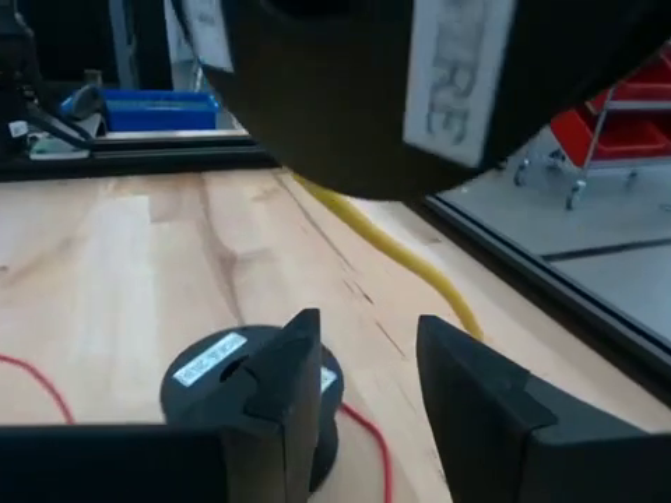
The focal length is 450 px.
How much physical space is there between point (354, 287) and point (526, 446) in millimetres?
238

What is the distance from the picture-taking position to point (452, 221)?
37.1 centimetres

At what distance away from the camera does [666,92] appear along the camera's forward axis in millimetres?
2573

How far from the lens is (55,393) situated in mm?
199

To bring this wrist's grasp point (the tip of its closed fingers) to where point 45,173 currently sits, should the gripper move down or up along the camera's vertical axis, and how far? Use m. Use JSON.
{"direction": "up", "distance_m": 0.093}

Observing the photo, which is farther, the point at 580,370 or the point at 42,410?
the point at 580,370

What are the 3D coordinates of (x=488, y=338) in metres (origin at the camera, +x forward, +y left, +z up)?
(0.258, -0.087, -0.050)

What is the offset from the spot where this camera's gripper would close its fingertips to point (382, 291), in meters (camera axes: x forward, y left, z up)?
(0.187, -0.021, -0.007)

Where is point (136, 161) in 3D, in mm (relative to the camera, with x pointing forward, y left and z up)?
(453, 201, 91)

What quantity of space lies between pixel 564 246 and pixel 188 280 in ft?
7.365

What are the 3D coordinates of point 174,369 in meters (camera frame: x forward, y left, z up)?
(0.172, 0.062, -0.045)

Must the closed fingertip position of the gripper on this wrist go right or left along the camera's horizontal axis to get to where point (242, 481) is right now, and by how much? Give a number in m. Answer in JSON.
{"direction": "left", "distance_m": 0.017}

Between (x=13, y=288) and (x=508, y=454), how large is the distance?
0.299m

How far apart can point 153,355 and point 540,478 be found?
0.208m

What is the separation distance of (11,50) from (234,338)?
368 millimetres

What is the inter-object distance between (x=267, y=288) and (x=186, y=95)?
1.886 meters

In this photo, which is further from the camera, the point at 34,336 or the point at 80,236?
the point at 80,236

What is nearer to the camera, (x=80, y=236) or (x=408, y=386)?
(x=408, y=386)

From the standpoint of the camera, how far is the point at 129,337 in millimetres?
237

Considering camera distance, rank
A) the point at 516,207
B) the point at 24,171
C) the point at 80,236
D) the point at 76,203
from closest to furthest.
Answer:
the point at 80,236 < the point at 76,203 < the point at 24,171 < the point at 516,207

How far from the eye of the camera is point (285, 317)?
262mm

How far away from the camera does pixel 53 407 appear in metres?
0.192

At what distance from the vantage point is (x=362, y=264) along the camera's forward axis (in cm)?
32.5

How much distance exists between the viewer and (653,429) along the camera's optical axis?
8.16 inches

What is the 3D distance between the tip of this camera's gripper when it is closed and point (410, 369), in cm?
13.2

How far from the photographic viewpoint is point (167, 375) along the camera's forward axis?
6.62 inches

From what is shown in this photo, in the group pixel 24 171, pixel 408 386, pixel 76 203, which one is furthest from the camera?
pixel 24 171
